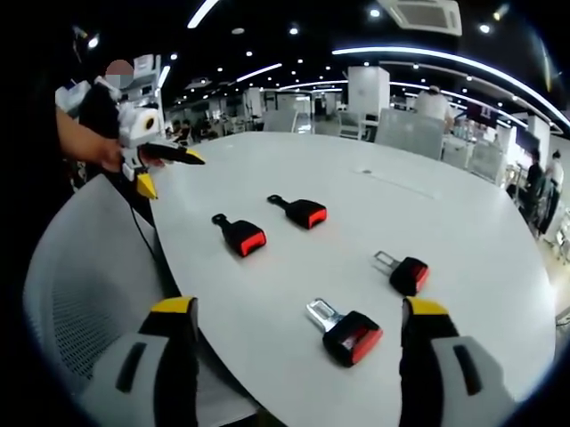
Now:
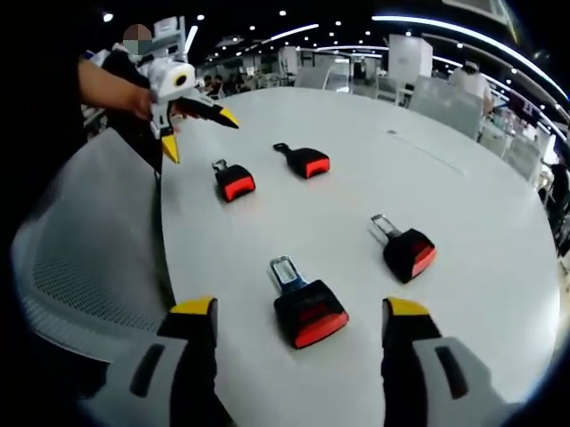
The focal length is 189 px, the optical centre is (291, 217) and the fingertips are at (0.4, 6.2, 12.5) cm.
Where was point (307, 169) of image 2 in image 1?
[310, 220]
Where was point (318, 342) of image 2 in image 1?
[363, 358]
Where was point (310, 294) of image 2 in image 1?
[350, 323]
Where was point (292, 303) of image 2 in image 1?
[337, 333]
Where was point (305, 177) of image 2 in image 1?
[308, 227]
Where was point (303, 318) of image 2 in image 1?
[349, 343]
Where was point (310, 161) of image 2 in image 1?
[311, 213]
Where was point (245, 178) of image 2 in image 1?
[257, 234]
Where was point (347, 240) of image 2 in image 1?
[359, 276]
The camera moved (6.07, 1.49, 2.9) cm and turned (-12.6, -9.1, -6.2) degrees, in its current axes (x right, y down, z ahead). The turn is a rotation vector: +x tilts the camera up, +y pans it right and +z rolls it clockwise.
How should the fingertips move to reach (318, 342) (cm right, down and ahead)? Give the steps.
Same point in image 1: (363, 358)
Lens distortion: too large to triangulate
Depth ≈ 13.2 cm
Right of the camera ≈ 2.2 cm
Down from the camera ≈ 10.5 cm
Offset = (right, down, depth) - fingertips = (2.2, 10.5, 13.2) - (0.4, 6.2, 12.5) = (1.8, 4.3, 0.7) cm
Would the fingertips close on that exact spot? no
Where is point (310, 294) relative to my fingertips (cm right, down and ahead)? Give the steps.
Same point in image 1: (350, 323)
Lens distortion: too large to triangulate
Depth ≈ 13.8 cm
Right of the camera ≈ 1.5 cm
Down from the camera ≈ 6.0 cm
Offset = (right, down, depth) - fingertips = (1.5, 6.0, 13.8) - (0.4, 6.2, 12.5) = (1.1, -0.2, 1.3) cm
Would the fingertips close on that exact spot? maybe
